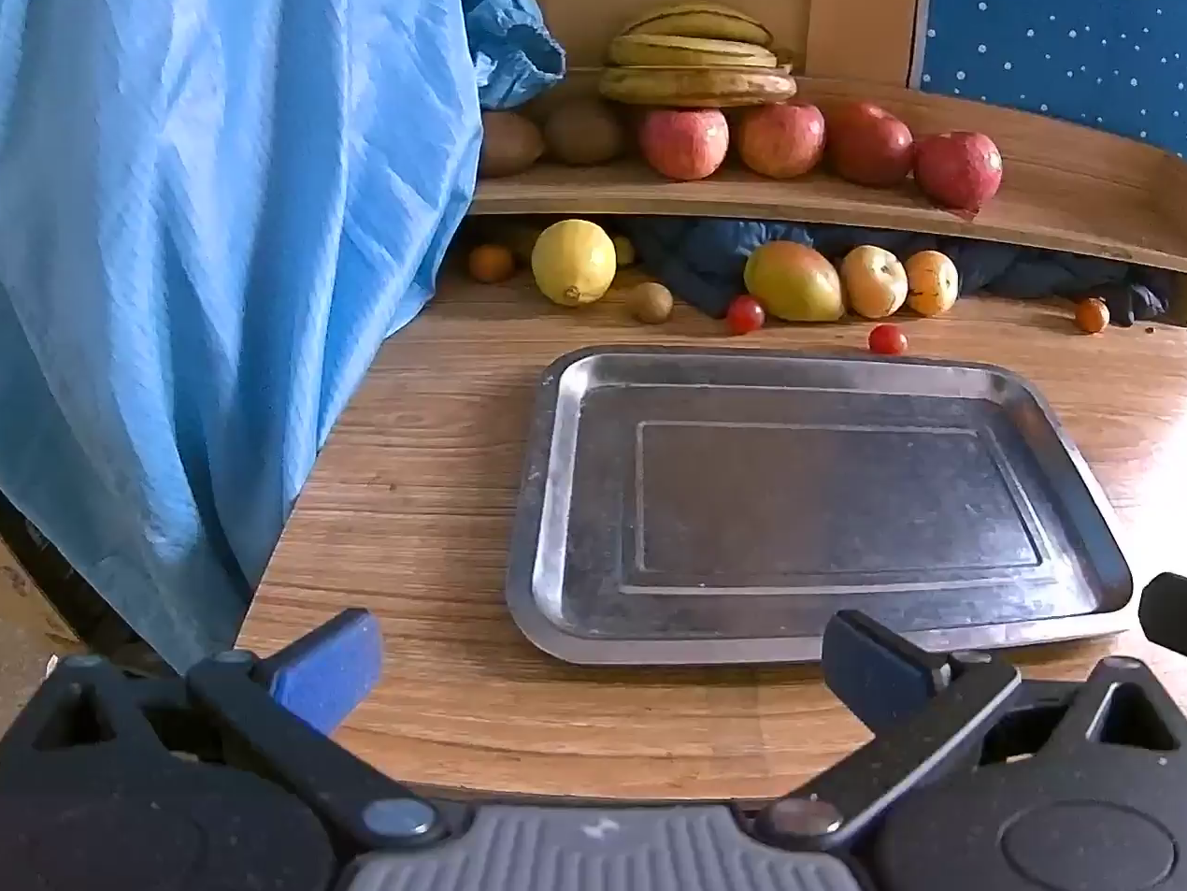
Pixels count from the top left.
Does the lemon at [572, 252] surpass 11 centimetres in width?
nope
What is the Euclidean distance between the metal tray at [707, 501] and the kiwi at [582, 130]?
29.1 centimetres
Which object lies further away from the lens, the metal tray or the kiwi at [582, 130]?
the kiwi
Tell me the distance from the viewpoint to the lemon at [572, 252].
42.8 centimetres
